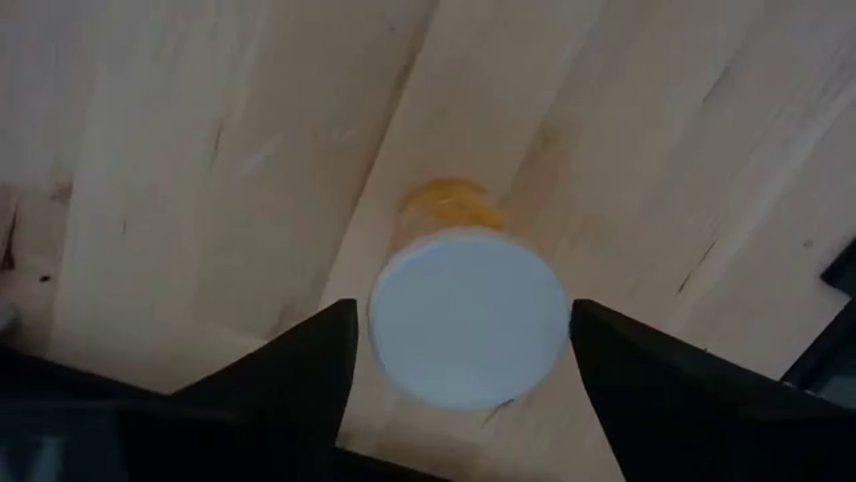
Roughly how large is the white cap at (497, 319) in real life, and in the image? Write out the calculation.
Physical size: about 4.8 cm
Edges: (369, 319), (567, 319)
Size in the image = 567 - 369 = 198 px
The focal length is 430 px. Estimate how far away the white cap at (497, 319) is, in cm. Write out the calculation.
Depth = focal length * physical size / size in the image = 430 * 4.8 / 198 = 10.4 cm
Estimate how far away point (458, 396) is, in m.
0.111
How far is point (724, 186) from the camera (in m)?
0.167
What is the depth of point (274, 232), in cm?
16.0
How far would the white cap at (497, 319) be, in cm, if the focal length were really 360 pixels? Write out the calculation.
Depth = focal length * physical size / size in the image = 360 * 4.8 / 198 = 8.7 cm
